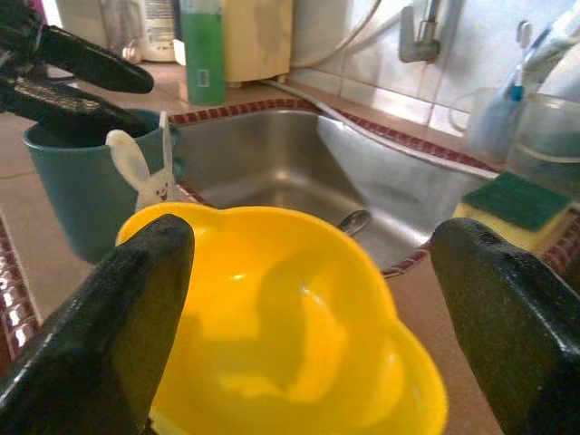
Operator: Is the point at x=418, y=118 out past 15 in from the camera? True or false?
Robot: True
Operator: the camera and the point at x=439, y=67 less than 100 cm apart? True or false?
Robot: True
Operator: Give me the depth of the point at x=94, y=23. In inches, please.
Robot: Around 34 in
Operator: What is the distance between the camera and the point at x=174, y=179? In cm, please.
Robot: Around 23 cm
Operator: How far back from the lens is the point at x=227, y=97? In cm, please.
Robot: Around 65 cm
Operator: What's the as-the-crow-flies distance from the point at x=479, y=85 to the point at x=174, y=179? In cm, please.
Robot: Around 47 cm
